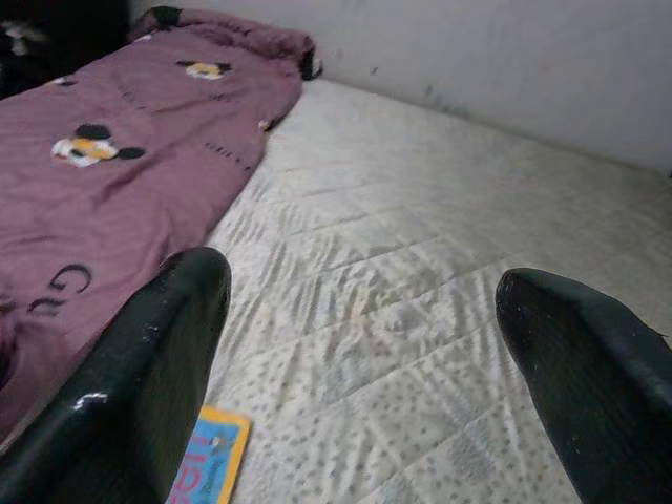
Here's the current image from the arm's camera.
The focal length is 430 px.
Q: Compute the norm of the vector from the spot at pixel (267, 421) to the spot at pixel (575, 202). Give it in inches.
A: My estimate is 37.2in.
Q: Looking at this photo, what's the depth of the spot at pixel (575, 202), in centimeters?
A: Around 104.1cm.
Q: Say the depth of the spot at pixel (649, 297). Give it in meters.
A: About 0.785m.
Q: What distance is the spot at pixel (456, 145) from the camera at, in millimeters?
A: The depth is 1148mm.
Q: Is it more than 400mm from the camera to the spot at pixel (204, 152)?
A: Yes.
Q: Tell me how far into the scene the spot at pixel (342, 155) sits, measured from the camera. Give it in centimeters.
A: 94.2cm from the camera.
